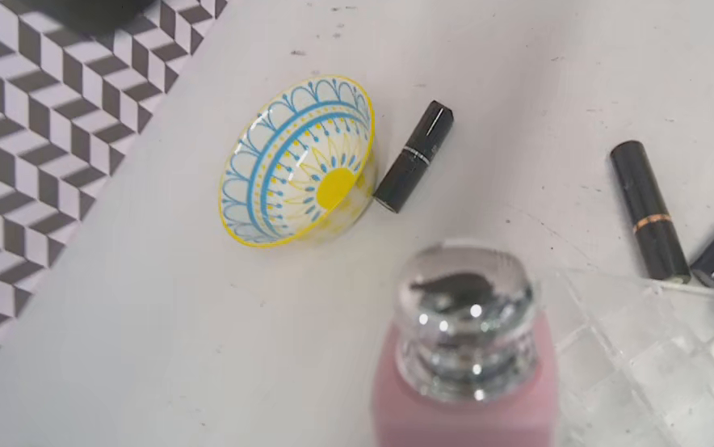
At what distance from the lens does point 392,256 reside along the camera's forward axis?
0.35 m

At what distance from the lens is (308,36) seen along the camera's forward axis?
49.8 cm

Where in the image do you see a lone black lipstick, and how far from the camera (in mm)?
[415,158], 353 mm

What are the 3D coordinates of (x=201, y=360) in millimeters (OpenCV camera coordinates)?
(-101, 88, 408)

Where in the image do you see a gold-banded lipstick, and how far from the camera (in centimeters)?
(649, 206), 25.5 centimeters

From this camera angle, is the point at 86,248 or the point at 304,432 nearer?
the point at 304,432

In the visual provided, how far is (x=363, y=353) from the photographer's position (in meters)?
0.33

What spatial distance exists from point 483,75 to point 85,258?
15.52 inches

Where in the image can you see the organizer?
(649, 413)

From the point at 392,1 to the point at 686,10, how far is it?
23.6 centimetres

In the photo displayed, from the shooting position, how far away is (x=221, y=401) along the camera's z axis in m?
0.38

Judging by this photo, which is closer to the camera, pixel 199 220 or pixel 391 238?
pixel 391 238

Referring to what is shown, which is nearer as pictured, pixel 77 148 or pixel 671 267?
pixel 671 267

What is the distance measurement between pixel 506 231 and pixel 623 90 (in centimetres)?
10.8

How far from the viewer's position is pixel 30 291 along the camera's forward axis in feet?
1.90

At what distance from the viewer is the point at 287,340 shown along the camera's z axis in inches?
14.59

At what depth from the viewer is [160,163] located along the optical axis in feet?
1.78

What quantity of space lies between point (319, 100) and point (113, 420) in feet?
0.85

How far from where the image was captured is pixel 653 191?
25.6 cm

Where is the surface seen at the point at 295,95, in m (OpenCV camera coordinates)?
(-0.039, -0.085, 0.394)
